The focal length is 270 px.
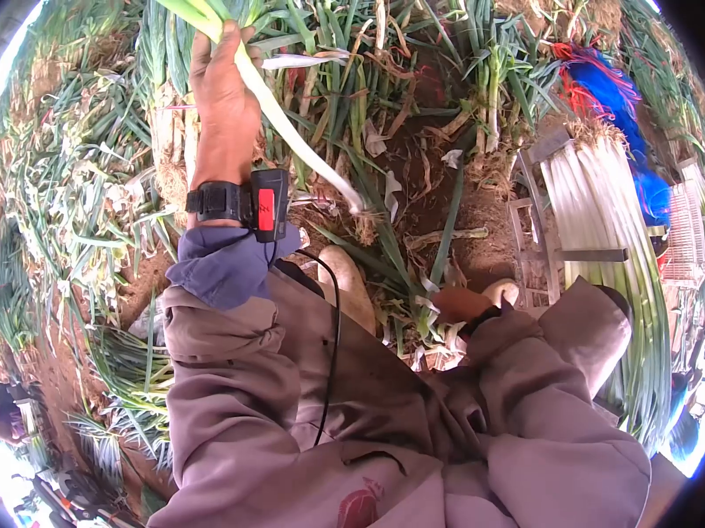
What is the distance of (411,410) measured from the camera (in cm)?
31.8

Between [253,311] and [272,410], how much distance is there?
105 mm

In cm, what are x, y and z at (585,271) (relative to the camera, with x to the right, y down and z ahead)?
(56.7, 1.8, 47.5)

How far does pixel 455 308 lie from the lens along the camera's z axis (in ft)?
1.587

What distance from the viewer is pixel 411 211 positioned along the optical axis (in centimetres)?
76.3

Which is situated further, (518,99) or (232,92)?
(518,99)

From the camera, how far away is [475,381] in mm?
390

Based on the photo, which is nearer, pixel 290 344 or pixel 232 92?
pixel 232 92

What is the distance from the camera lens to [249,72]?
23.7 cm

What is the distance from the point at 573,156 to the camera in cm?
42.4

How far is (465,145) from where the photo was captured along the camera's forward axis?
758 mm

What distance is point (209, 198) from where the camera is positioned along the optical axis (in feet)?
0.700

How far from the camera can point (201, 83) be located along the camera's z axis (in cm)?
18.9

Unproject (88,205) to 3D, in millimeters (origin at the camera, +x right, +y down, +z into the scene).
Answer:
(-1027, -234, 659)

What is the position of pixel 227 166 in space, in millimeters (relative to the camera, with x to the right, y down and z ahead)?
(-115, -92, 223)

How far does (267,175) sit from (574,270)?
712mm

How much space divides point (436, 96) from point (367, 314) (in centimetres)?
75.4

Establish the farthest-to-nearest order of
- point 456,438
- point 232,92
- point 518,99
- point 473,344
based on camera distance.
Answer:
point 518,99
point 473,344
point 456,438
point 232,92

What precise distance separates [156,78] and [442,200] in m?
0.918

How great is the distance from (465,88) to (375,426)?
1047 mm

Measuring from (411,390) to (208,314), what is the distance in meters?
0.266

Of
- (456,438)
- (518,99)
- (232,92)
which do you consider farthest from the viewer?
(518,99)
